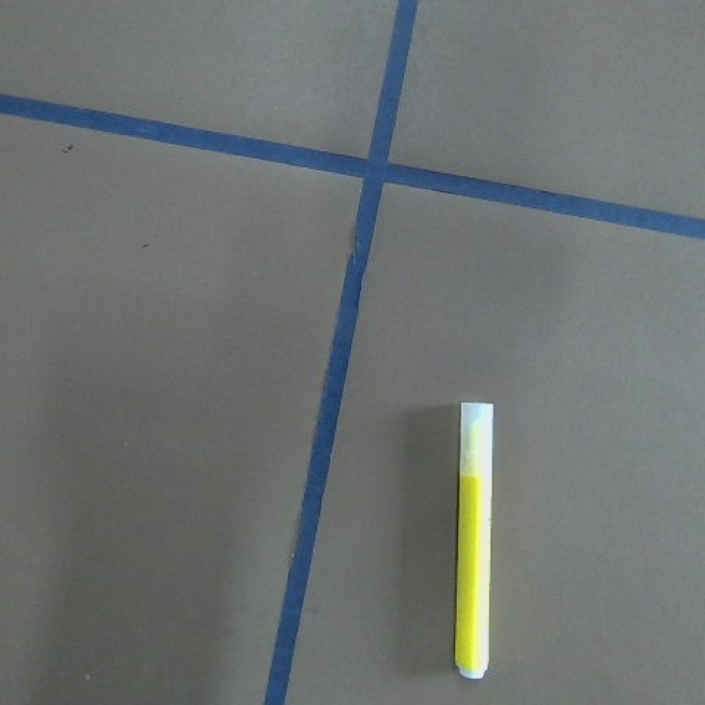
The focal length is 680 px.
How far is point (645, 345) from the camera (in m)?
0.349
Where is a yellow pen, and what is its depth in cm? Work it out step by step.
Pixel: (476, 417)
Opposite edges: (471, 677), (476, 403)
Apparent span = √((476 − 471)² + (677 − 403)²) = 274 px
True span ≈ 13.4 cm
Depth = focal length × true span ÷ apparent span = 680 × 13.4 ÷ 274 = 33.3 cm
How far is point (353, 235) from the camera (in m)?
0.353
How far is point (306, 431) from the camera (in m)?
0.348
